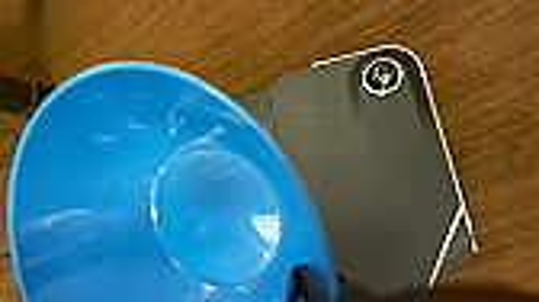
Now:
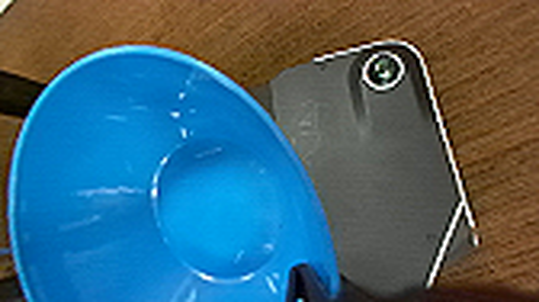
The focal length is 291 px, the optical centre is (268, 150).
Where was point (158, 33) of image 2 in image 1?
[159, 36]
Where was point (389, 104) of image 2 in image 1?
[389, 110]
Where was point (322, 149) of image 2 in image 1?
[321, 154]
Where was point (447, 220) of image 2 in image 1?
[447, 223]
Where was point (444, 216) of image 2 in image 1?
[444, 220]
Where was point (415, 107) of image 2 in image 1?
[415, 114]
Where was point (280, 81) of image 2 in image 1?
[280, 85]
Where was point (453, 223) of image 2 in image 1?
[454, 226]
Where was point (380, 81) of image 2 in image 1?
[379, 88]
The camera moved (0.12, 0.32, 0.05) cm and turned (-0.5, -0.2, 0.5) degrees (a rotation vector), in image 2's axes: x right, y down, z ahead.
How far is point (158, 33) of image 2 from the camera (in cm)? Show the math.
Match in image 1: (159, 36)
Lens distortion: small
With the camera's turn undone = (159, 36) rotated by (0.5, 0.2, -0.5) degrees = (159, 34)
Shift in x = 159 − 158 = 1 px, too small to triangulate
Depth by eye ≈ 89.7 cm
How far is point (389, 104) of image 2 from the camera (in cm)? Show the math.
Match in image 1: (389, 110)
Lens distortion: small
With the camera's turn undone = (389, 110) rotated by (0.5, 0.2, -0.5) degrees = (390, 106)
Shift in y = 106 − 104 = 2 px, too small to triangulate
Depth by eye ≈ 41.3 cm
